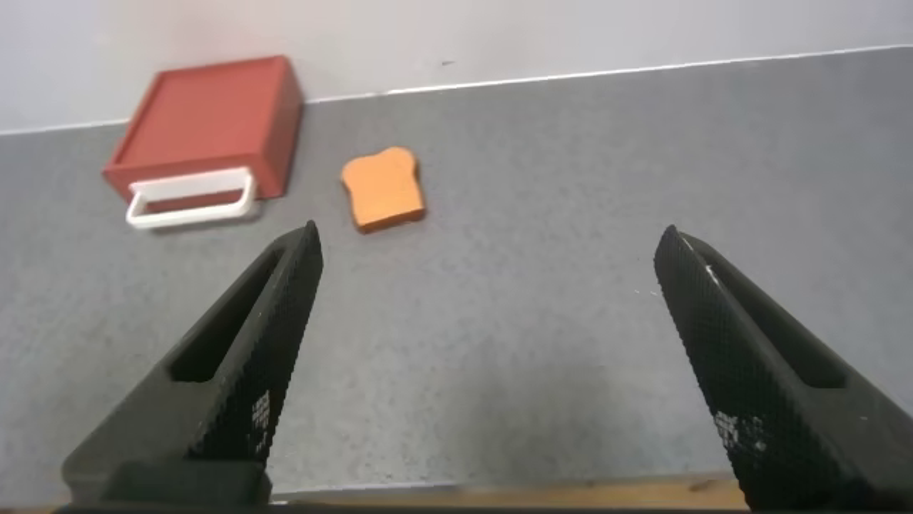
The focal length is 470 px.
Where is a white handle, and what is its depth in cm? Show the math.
Pixel: (181, 186)
Edges: (128, 207), (254, 190)
Size in the image = sqrt((254 - 128)**2 + (207 - 190)**2) = 127 px
Physical size ~ 15.5 cm
Distance from the camera = focal length * physical size / size in the image = 470 * 15.5 / 127 = 57.4 cm
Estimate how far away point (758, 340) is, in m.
0.084
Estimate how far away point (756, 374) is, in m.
0.083
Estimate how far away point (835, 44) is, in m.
0.658
